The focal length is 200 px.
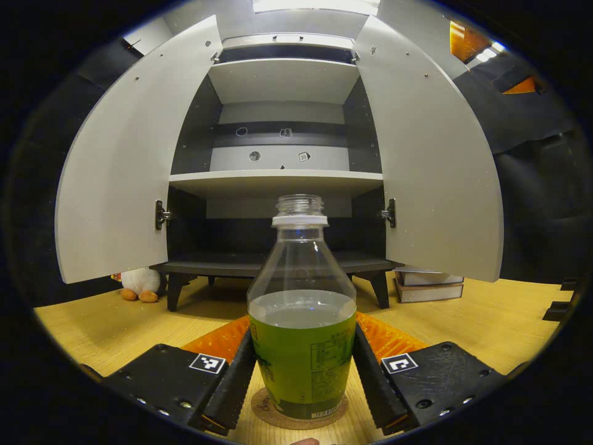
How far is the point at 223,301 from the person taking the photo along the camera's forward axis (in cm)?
46.0

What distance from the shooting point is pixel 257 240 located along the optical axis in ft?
1.999

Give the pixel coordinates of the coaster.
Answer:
[298,424]

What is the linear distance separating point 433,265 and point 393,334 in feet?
0.647

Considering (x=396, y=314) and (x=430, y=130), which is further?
(x=396, y=314)

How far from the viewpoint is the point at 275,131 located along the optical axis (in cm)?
62.3

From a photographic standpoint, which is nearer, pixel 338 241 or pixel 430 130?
pixel 430 130

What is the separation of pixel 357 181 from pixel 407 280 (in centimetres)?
28.4

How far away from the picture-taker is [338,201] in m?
0.612

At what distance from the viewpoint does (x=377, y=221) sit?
1.401 feet

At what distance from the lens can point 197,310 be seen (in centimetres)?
38.3

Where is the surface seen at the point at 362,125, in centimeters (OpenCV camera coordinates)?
(17.9, -31.0, 47.9)

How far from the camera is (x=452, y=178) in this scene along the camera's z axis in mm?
192

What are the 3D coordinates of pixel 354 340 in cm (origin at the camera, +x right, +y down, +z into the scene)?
(3.5, 8.3, 10.0)

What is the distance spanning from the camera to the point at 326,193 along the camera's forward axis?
1.758ft

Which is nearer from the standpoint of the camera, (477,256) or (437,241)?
(477,256)

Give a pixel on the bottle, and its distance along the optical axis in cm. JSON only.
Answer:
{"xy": [302, 337], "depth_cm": 8.2}

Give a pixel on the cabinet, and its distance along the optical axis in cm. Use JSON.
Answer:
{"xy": [281, 80], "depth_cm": 49.5}

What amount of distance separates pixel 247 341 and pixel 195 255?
16.15 inches

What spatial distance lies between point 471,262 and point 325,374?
0.208 m
